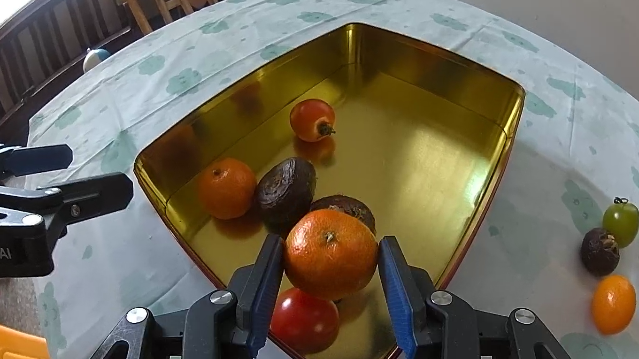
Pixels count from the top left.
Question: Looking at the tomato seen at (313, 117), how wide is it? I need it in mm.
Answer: 32 millimetres.

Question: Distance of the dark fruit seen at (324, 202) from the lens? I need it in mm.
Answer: 152 millimetres.

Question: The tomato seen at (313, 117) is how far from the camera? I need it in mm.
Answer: 195 millimetres.

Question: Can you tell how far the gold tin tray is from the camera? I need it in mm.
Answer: 224 millimetres.

